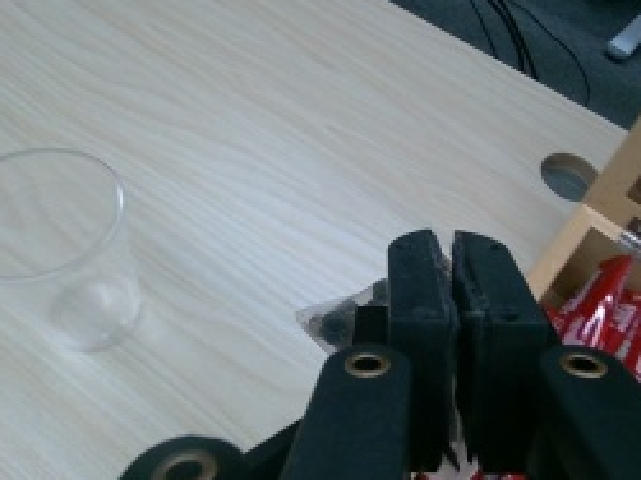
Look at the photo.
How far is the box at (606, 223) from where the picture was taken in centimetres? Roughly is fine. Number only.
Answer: 29
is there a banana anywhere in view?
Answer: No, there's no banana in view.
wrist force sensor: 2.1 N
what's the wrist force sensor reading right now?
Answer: The wrist force sensor reads 2.1 N.
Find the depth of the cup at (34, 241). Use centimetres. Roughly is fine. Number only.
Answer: 29
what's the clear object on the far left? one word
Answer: cup
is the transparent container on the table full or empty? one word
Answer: empty
